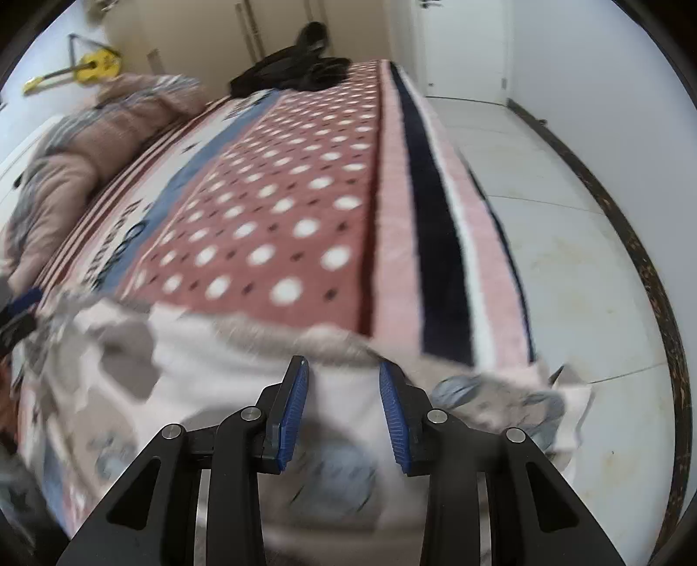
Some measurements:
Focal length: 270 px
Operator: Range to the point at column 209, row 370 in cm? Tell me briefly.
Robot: Somewhere near 13 centimetres.
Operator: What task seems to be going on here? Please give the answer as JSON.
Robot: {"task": "handling or arranging a patterned cloth on a bed"}
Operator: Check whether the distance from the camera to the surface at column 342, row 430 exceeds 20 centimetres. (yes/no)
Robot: no
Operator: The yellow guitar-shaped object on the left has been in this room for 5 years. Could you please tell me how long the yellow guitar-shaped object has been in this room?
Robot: It has been in this room for 5 years.
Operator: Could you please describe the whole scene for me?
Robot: A gripper with two black fingers and blue inner pads is held over a bed, with a cream and grey patterned cloth in front of it. The bed has a covering with pink, navy, blue and white stripes and a dotted reddish section, with a bunched-up pinkish cover on the left and a black item at the far end. Beyond the bed are pale cabinets, a white door and a yellow guitar-shaped object, and a light tiled floor runs along the right.
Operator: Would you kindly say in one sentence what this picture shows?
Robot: The picture shows a black gripper with blue pads in front of a patterned cloth on a bed with a striped and dotted covering, in a room with a tiled floor.
